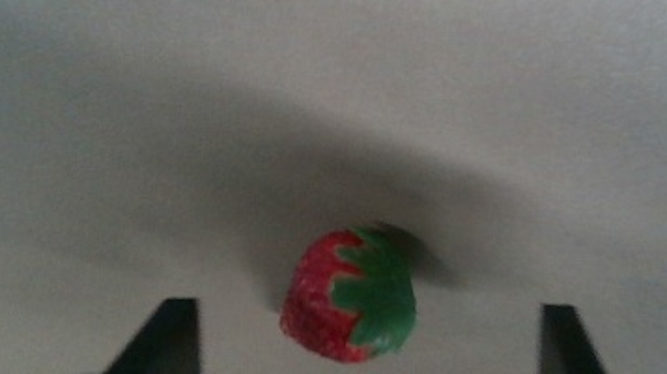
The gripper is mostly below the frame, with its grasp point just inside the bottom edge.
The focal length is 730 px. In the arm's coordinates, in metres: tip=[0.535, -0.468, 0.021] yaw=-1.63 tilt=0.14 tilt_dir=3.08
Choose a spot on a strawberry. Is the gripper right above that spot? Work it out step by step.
Strawberry: at (352, 294)
Spot straight below the gripper: (369, 356)
Gap right in the image ≈ -0.004 m
Gap up in the image ≈ 0.014 m
Image right, in the arm's axes = (cos(yaw), sin(yaw)) = (cos(-1.63), sin(-1.63)) = (-0.059, -0.998)
Image up, in the arm's axes = (-sin(yaw), cos(yaw)) = (0.998, -0.059)
Move = gap right × image right + gap up × image up = -0.004 × (-0.059, -0.998) + 0.014 × (0.998, -0.059) = (0.014, 0.003) m
Goal = tip + move = (0.535, -0.468) + (0.014, 0.003) = (0.549, -0.465) m
Distance to move = √(0.014² + 0.003²) = 0.014 m
Lined up (within 0.02 m)? 0.014 < 0.02, so yes
